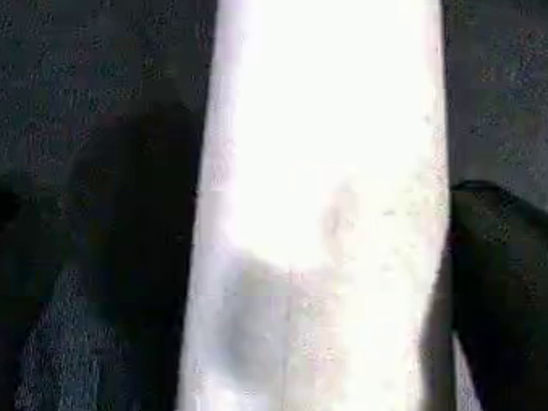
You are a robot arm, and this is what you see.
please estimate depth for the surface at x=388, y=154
8.4 centimetres
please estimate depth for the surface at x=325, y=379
7.7 centimetres
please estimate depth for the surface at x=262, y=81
8.4 centimetres
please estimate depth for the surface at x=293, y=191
8.1 centimetres
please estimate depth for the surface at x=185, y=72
15.6 centimetres
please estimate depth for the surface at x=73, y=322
14.4 centimetres
